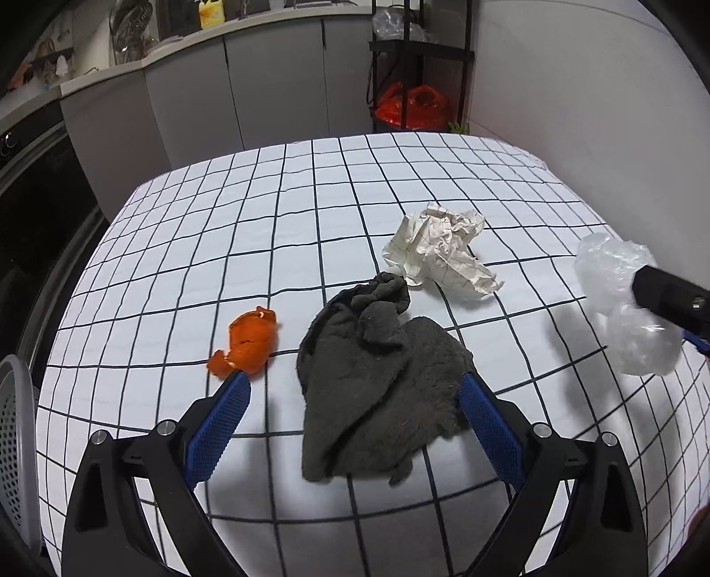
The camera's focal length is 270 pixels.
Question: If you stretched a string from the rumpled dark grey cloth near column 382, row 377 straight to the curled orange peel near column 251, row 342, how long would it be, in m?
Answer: approximately 0.074 meters

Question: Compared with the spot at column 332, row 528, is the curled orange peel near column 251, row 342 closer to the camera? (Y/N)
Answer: N

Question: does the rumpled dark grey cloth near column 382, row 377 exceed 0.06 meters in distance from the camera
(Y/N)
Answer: Y

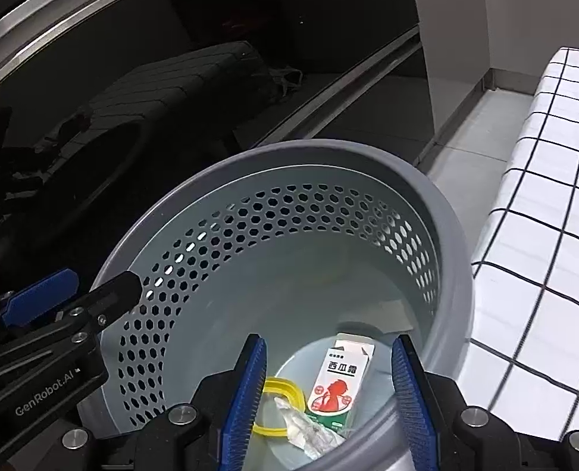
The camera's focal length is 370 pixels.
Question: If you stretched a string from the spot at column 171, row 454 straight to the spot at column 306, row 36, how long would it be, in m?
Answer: approximately 0.509 meters

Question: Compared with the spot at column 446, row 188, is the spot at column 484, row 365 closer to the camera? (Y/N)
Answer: Y

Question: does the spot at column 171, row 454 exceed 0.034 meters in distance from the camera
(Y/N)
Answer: Y

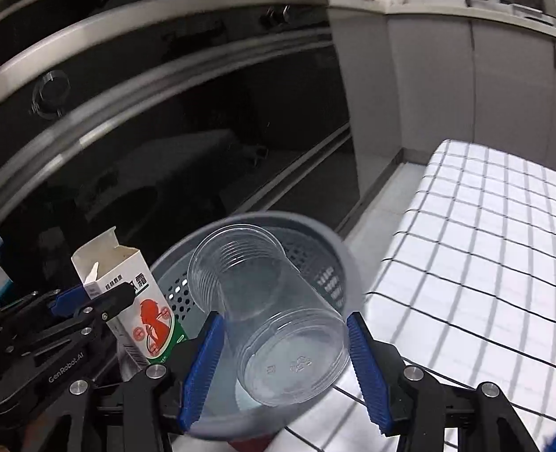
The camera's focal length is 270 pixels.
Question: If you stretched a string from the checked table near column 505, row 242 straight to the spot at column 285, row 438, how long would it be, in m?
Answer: approximately 0.302 meters

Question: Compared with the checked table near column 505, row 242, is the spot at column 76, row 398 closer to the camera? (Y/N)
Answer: Y

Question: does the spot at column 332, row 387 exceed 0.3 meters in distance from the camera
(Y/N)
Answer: N

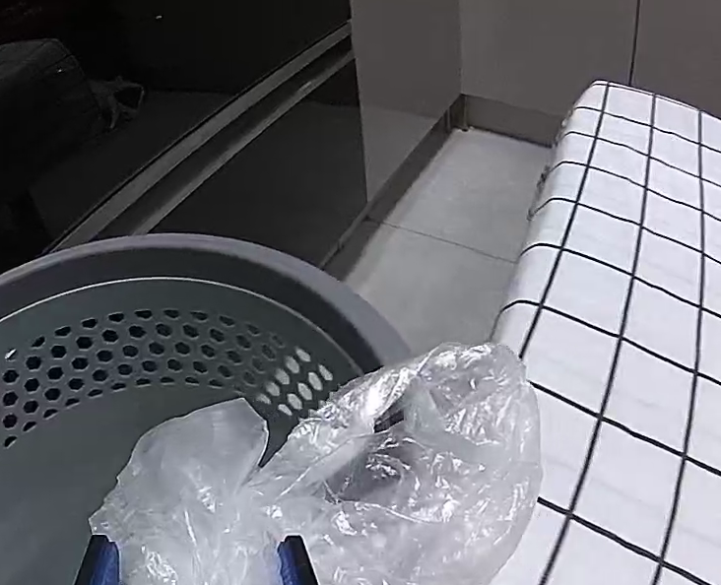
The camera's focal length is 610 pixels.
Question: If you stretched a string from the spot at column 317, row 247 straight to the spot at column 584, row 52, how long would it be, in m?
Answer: approximately 0.715 meters

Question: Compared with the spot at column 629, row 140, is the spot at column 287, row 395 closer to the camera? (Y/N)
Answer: Y

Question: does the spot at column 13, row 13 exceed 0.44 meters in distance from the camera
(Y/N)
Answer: N

